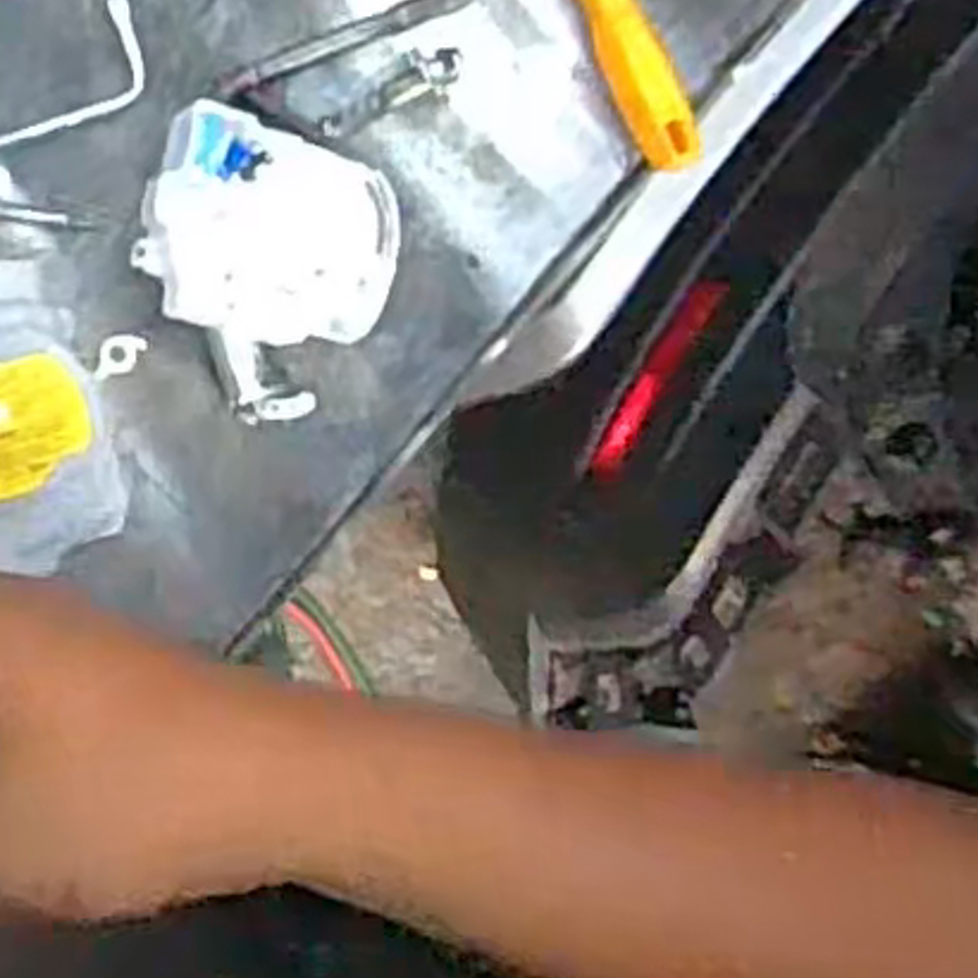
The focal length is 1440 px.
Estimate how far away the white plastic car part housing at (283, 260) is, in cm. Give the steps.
Opposite edges: (361, 160), (246, 420)
Actual size ≈ 10.6 cm
Size in pixels = √((361 - 246)² + (420 - 160)²) = 284 px
Depth = focal length · actual size / size in pixels = 1440 · 10.6 / 284 = 53.7 cm
